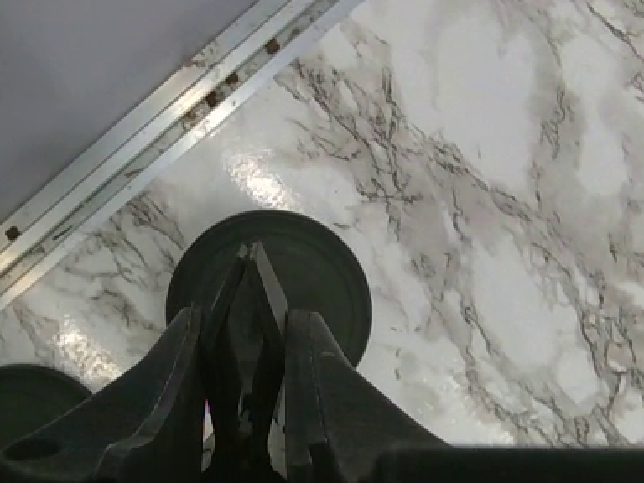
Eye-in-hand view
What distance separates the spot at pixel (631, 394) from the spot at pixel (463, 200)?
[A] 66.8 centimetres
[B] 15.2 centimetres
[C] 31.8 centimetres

B

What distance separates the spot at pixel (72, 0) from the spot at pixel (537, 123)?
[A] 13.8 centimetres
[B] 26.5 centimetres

B

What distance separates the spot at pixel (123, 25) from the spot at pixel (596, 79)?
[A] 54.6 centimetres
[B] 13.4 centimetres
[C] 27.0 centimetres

C

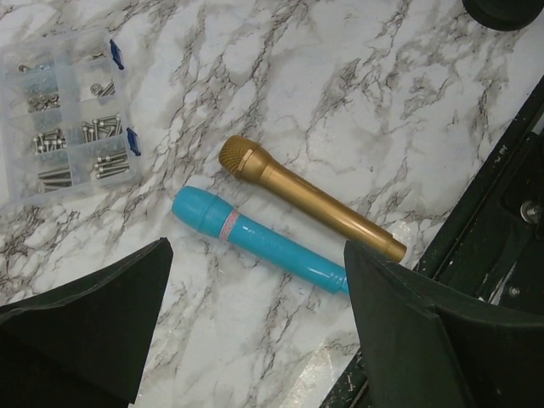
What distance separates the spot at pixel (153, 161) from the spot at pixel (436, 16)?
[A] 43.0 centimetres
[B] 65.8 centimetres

A

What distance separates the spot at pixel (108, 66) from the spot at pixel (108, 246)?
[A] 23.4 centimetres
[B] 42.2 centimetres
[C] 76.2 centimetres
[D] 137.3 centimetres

A

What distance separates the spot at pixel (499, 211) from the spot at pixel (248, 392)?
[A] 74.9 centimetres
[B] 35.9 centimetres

B

